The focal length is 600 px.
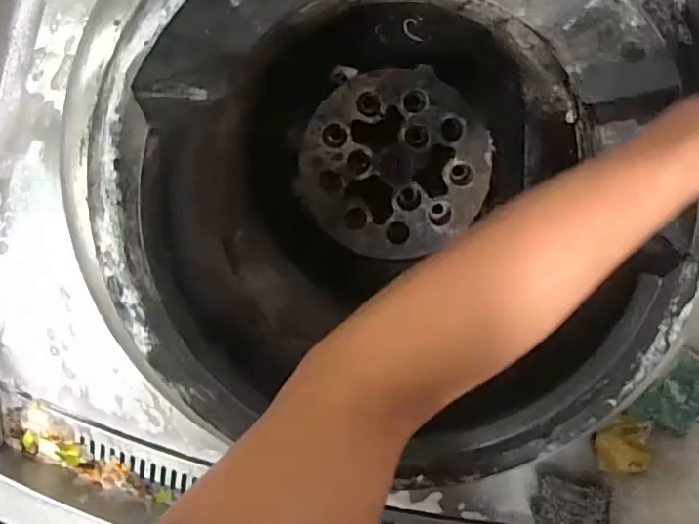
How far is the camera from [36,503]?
53.8 centimetres

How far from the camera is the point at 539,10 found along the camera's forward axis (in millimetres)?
391

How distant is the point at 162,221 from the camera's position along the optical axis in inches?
15.01

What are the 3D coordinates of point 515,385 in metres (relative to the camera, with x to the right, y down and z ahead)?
(0.118, 0.091, 0.419)

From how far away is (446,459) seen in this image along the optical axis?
1.453 ft

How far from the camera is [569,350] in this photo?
0.399 metres

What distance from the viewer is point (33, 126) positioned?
1.651 feet

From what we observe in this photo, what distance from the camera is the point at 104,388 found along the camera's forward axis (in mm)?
573

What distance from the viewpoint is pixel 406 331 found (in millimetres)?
248

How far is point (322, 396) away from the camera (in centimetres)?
24.2
